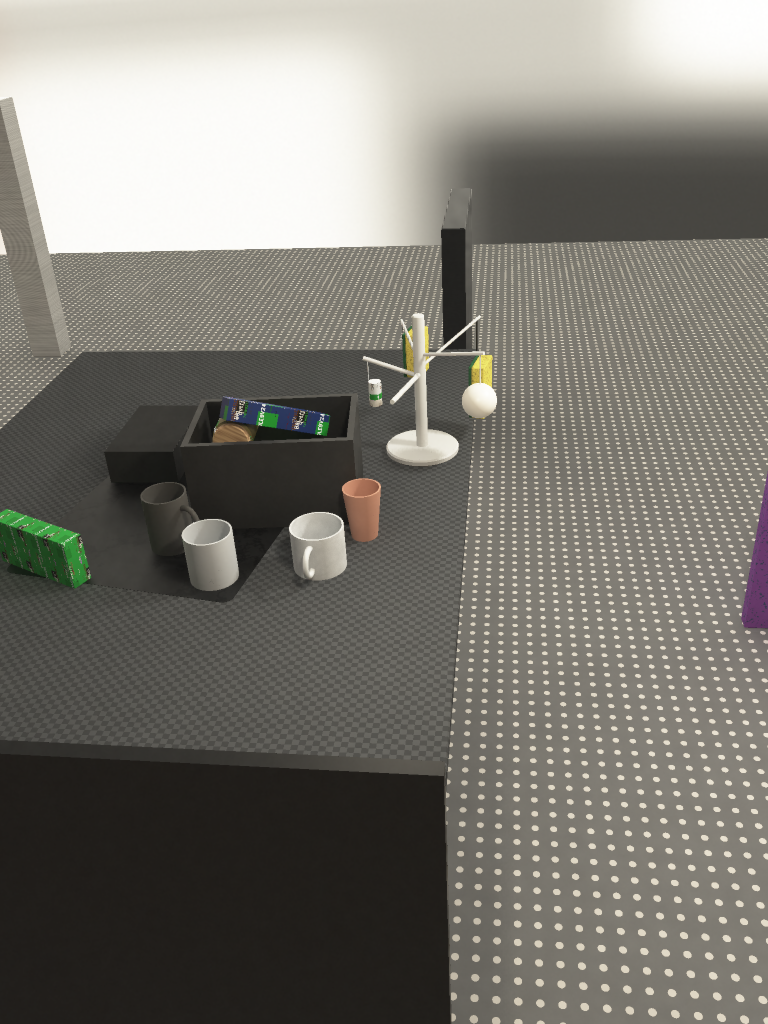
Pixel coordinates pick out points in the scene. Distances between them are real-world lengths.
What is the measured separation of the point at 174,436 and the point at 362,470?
391mm

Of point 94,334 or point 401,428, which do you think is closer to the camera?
point 401,428

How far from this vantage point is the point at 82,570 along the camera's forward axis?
5.109 feet

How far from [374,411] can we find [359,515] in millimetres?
554

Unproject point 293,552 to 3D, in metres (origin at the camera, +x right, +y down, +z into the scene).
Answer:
(-0.150, 0.067, 1.539)

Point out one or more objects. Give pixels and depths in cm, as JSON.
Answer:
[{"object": "box", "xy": [43, 549], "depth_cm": 154.7}]

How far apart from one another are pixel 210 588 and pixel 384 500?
394 millimetres

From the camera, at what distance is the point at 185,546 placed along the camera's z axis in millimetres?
1502

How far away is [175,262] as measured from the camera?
590.7 centimetres

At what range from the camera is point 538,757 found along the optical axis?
2.133 metres

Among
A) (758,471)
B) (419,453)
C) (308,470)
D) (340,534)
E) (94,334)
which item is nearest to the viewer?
(340,534)

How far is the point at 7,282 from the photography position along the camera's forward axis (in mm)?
5714

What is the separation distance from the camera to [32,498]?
1.832m

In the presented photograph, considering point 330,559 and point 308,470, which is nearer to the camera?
point 330,559

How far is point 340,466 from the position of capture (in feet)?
5.327

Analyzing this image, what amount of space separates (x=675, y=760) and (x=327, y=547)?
1082 mm

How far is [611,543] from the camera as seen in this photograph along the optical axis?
2.878m

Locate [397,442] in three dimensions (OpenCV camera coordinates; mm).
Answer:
(28, -144, 1929)
